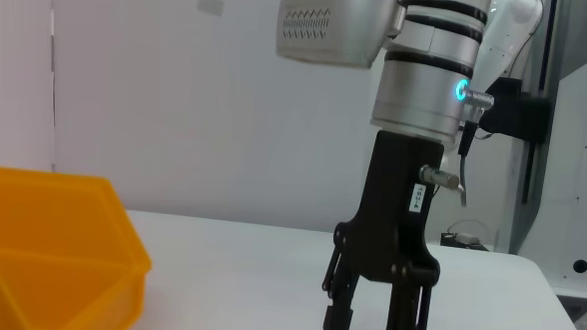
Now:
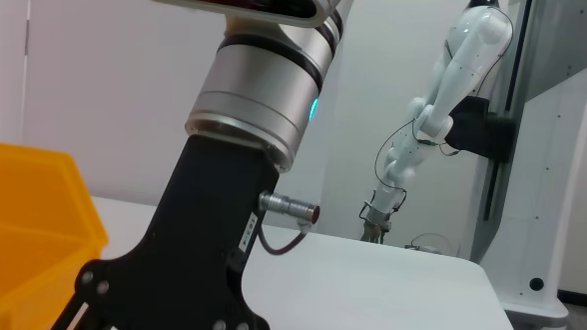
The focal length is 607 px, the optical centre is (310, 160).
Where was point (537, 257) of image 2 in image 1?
[580, 240]
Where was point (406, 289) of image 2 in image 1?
[460, 293]
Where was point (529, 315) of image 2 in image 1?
[575, 298]
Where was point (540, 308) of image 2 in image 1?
[585, 291]
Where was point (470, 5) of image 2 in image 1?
out of view
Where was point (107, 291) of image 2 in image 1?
moved
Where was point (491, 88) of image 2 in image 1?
[523, 68]
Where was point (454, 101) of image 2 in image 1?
[486, 83]
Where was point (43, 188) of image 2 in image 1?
[81, 215]
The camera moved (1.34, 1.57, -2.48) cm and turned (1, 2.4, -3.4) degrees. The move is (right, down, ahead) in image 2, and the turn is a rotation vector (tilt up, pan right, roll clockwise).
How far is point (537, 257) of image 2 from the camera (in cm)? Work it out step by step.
In image 1: (580, 240)
Lens distortion: small
Without the rotation = (580, 240) rotated by (-1, -2.4, 3.4) degrees = (545, 264)
Disparity in x = 545 - 537 = 8 px, too small to triangulate
Depth ≈ 197.8 cm
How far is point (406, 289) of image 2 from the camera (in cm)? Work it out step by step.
In image 1: (460, 293)
Lens distortion: small
Without the rotation = (460, 293) rotated by (-1, -2.4, 3.4) degrees = (425, 311)
Disparity in y = 311 - 289 = 22 px
Pixels from centre = 311 - 160 = 151 px
Depth = (focal length * move down - pixels from centre * move ahead) / disparity = (607 * 1.57 - 151 * (-2.48)) / 22 = (952.99 - (-374.48)) / 22 = 1327.47 / 22 = 60.3 cm
